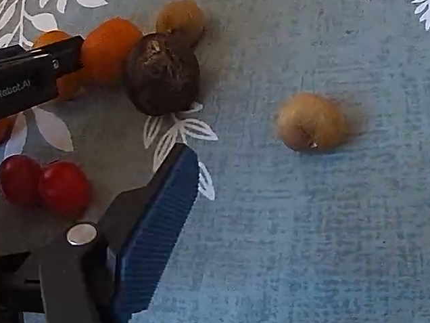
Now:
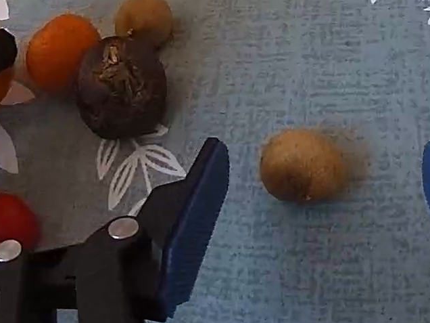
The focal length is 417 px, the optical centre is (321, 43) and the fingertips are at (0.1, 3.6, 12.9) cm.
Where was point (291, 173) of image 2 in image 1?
[303, 131]
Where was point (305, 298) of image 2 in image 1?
[314, 228]
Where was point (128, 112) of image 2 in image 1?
[169, 91]
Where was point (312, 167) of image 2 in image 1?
[319, 126]
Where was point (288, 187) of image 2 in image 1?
[301, 142]
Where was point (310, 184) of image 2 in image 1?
[318, 139]
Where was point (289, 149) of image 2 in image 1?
[301, 113]
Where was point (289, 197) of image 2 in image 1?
[301, 149]
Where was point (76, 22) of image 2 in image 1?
[122, 24]
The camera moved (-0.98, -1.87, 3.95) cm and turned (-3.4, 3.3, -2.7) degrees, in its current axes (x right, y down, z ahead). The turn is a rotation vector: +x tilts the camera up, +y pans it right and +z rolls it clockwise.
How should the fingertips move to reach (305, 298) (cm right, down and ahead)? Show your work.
Match in image 1: (314, 228)
Lens distortion: too large to triangulate
Estimated depth ≈ 11.4 cm
Right of the camera ≈ -0.5 cm
Down from the camera ≈ 8.1 cm
From the fingertips = (right, down, depth) - fingertips = (-0.5, 8.1, 11.4) - (0.1, 3.6, 12.9) = (-0.6, 4.5, -1.5) cm
Between the fingers? no
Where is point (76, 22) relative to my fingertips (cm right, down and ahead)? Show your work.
Match in image 1: (122, 24)
Lens distortion: noticeable, but triangulation still works here
Corrected for the turn = (122, 24) rotated by (3.4, -3.3, 2.7) degrees = (92, -12)
Shift in y = -12 - 22 = -34 px
Pixels from centre = -12 - 43 = -55 px
Depth = (focal length × move down - pixels from centre × move ahead) / shift = (417 × (-1.87) - (-55) × 3.95) / (-34) = (-779.79 - (-217.25)) / (-34) = -562.54 / (-34) = 16.5 cm
Right of the camera ≈ -11.1 cm
Down from the camera ≈ -1.0 cm
From the fingertips = (right, down, depth) - fingertips = (-11.1, -1.0, 16.5) - (0.1, 3.6, 12.9) = (-11.2, -4.6, 3.6) cm
Between the fingers? no
